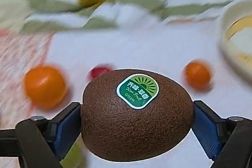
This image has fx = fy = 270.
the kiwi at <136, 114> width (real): 5.7 centimeters
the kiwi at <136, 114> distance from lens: 12.5 centimeters
